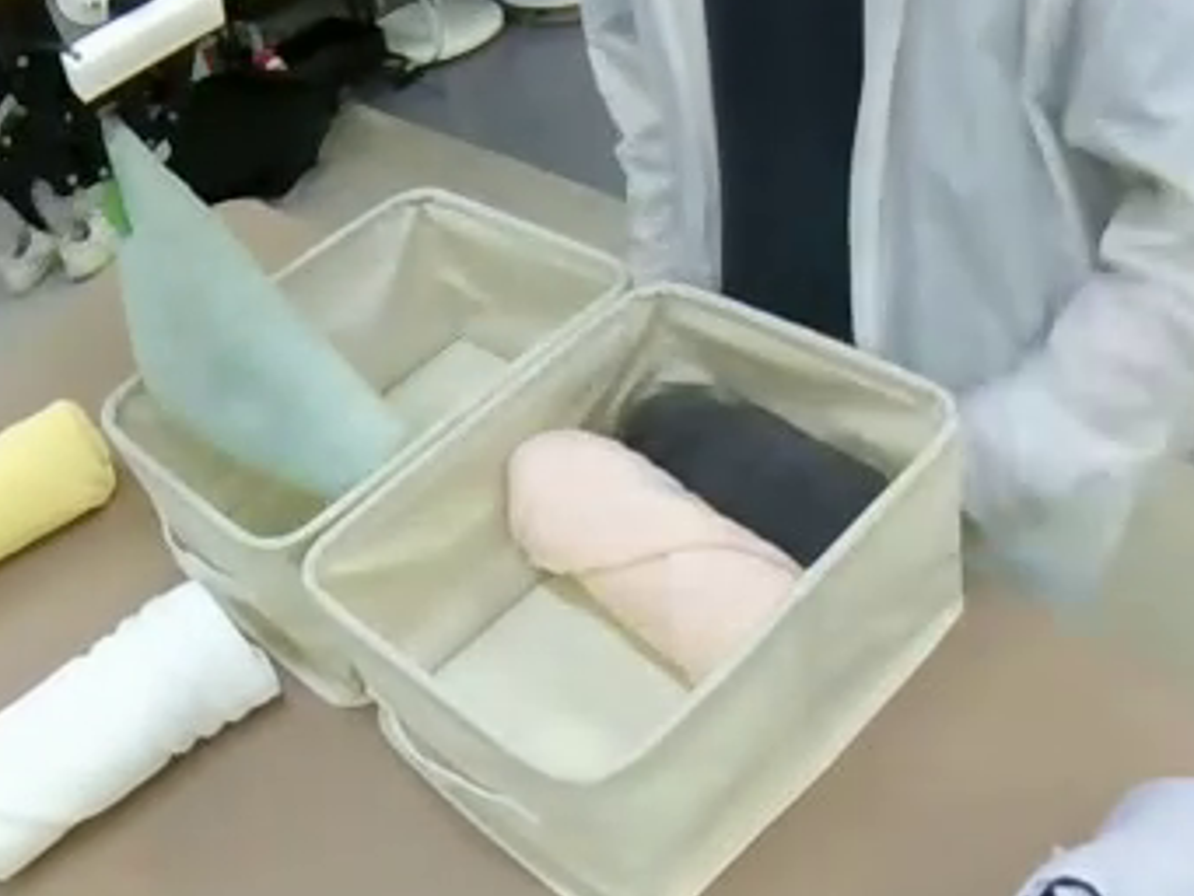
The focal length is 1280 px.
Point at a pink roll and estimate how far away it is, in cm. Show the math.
Position in the image: (691, 582)
Endpoints: (595, 597), (678, 488)
Apparent size = sqrt((678 - 595)^2 + (597 - 488)^2) = 137 px
Actual size: about 7.3 cm
Distance from the camera = focal length * actual size / apparent size = 1280 * 7.3 / 137 = 68.2 cm
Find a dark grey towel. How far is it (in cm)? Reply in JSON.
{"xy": [744, 460], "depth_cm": 68.7}
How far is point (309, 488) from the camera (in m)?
0.76
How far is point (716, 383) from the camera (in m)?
0.72
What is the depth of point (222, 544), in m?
0.68
